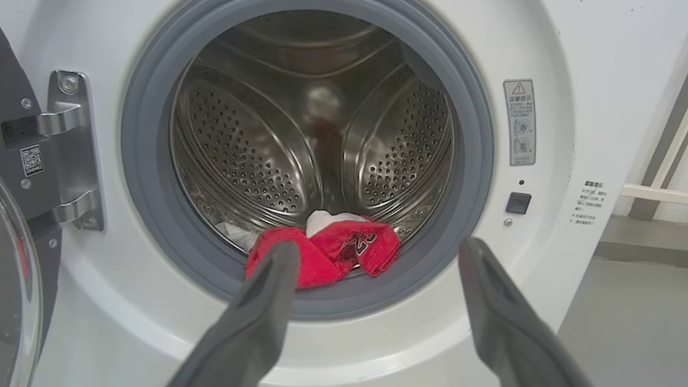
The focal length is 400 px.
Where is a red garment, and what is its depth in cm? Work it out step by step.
Position in the image: (353, 241)
Edge pixels: (318, 249), (397, 247)
Size in pixels = sqrt((397 - 318)**2 + (249 - 247)**2) = 79 px
Actual size ~ 9.4 cm
Distance = focal length * actual size / size in pixels = 400 * 9.4 / 79 = 47.6 cm
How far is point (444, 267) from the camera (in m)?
0.429
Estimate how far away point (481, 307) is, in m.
0.085
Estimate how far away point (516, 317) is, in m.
0.076
